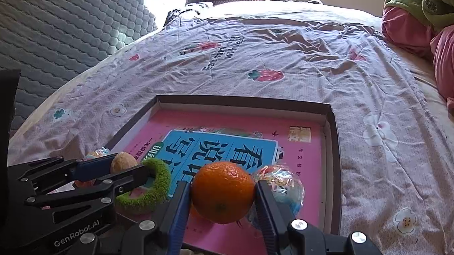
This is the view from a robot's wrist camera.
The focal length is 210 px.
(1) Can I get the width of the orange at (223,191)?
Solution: Something like 36 millimeters.
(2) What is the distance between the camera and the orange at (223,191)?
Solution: 107 millimeters from the camera.
